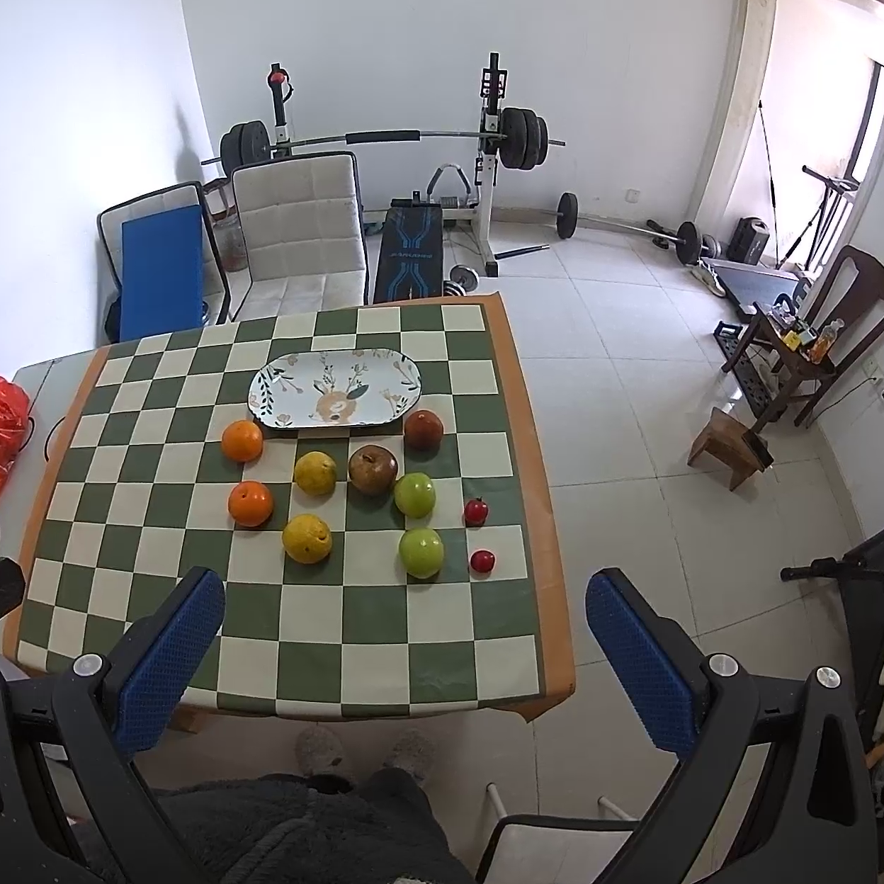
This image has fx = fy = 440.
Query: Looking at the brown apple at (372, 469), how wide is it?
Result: 6.4 cm
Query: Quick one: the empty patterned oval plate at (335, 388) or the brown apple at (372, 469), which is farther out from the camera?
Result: the empty patterned oval plate
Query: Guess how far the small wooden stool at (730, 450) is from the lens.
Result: 122.9 cm
